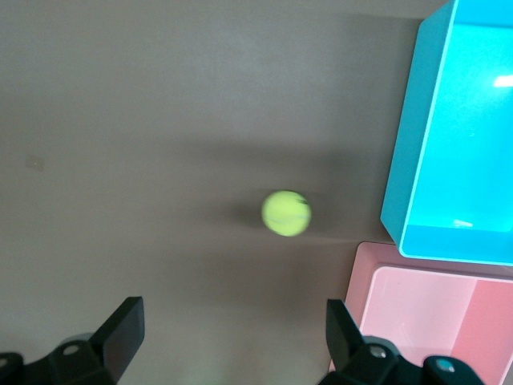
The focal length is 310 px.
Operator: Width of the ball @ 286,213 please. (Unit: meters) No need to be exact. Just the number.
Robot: 0.07
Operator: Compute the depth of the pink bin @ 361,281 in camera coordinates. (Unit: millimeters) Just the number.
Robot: 479
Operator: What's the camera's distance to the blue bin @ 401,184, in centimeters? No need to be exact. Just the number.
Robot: 43
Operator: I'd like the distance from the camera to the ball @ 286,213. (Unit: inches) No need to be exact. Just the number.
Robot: 18
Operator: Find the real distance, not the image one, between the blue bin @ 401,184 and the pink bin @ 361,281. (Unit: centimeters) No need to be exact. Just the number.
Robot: 16
